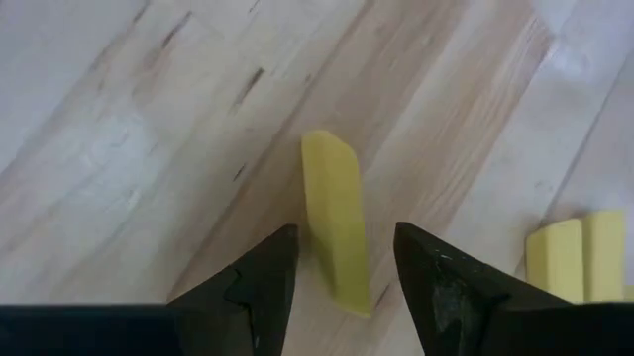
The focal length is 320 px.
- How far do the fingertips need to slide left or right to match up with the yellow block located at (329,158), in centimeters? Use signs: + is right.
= -0.7
